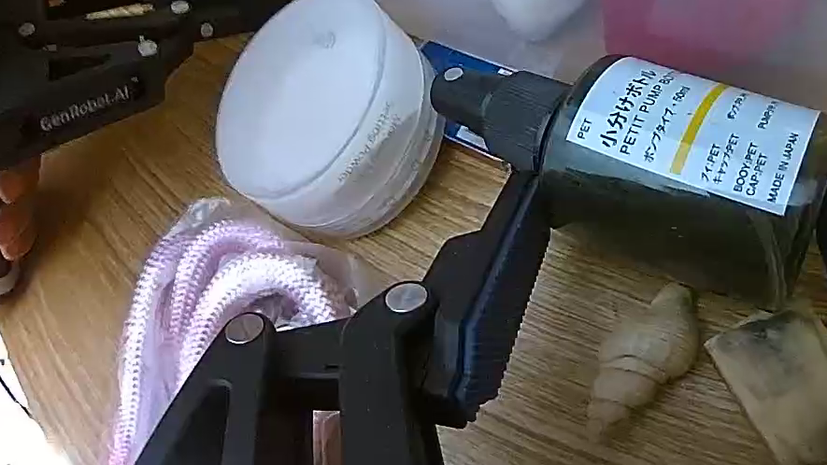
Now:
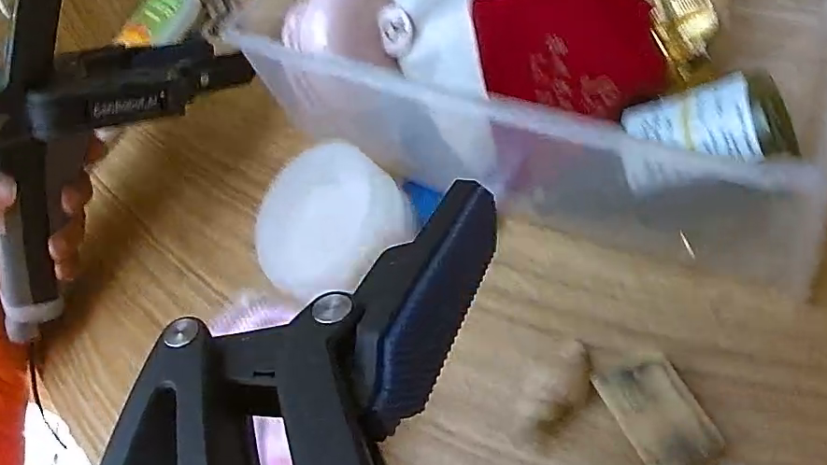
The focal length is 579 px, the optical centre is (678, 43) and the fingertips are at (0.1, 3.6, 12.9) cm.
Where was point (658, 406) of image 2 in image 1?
[805, 381]
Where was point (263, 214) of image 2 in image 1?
[230, 88]
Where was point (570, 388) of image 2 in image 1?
[670, 355]
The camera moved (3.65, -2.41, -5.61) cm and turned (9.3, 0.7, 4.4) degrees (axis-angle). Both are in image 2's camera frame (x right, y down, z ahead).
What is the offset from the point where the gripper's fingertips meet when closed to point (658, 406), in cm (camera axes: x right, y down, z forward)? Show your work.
Same point in image 1: (805, 381)
Lens distortion: too large to triangulate
Estimated depth ≈ 14.8 cm
Right of the camera ≈ -0.6 cm
Down from the camera ≈ 10.8 cm
From the fingertips = (right, down, depth) - fingertips = (-0.6, 10.8, 14.8) - (0.1, 3.6, 12.9) = (-0.7, 7.2, 1.9) cm
Between the fingers? no
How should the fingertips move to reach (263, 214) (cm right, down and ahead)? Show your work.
Same point in image 1: (230, 88)
Lens distortion: too large to triangulate
Estimated depth ≈ 17.7 cm
Right of the camera ≈ -16.3 cm
Down from the camera ≈ 6.7 cm
From the fingertips = (right, down, depth) - fingertips = (-16.3, 6.7, 17.7) - (0.1, 3.6, 12.9) = (-16.4, 3.1, 4.8) cm
Between the fingers? no
